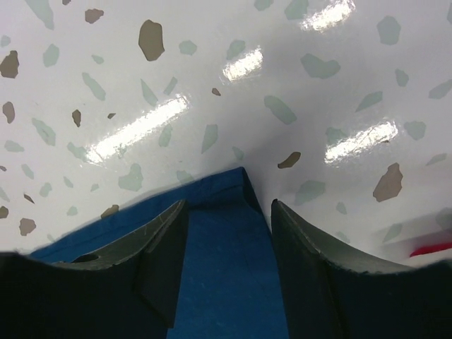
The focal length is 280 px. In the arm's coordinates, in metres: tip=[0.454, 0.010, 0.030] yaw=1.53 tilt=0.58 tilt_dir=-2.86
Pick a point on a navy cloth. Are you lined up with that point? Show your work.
Navy cloth: pixel (229, 296)
Going straight down, the gripper lands at: (234, 195)
Gap right in the picture ≈ -0.004 m
Gap up in the picture ≈ -0.080 m
Picture right, in the arm's axes = (cos(yaw), sin(yaw)) = (cos(1.53), sin(1.53)) = (0.041, 0.999)
Picture up, in the arm's axes = (-sin(yaw), cos(yaw)) = (-0.999, 0.041)
Move = gap right * picture right + gap up * picture up = -0.004 * (0.041, 0.999) + (-0.080) * (-0.999, 0.041) = (0.080, -0.007) m
Target = tip + move = (0.454, 0.010) + (0.080, -0.007) = (0.534, 0.003) m
Distance to move = sqrt(0.080^2 + (-0.007)^2) = 0.080 m
Lined up (within 0.02 m)? 0.080 >= 0.02, so no
